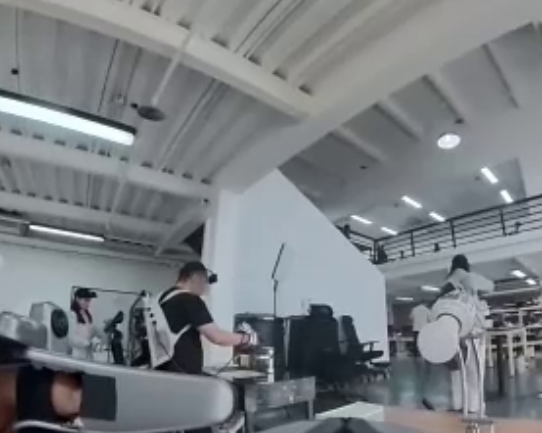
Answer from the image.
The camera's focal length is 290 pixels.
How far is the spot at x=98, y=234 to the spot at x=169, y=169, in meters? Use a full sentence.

The actual distance between the spot at x=98, y=234 and the spot at x=169, y=169 is close to 2.454 m.

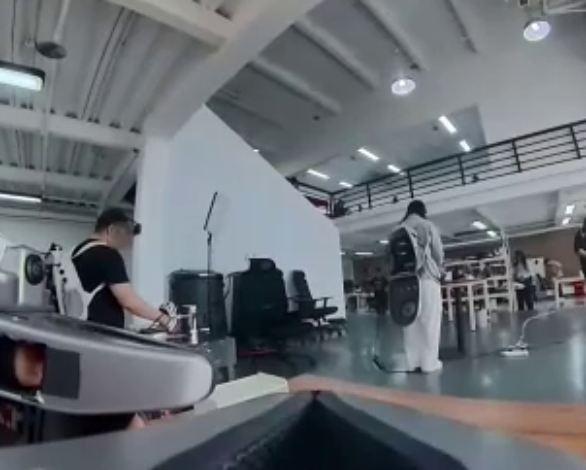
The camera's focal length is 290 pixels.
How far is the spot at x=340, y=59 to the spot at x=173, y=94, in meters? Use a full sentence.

The actual distance between the spot at x=340, y=59 and the spot at x=173, y=94 is close to 5.076 m.

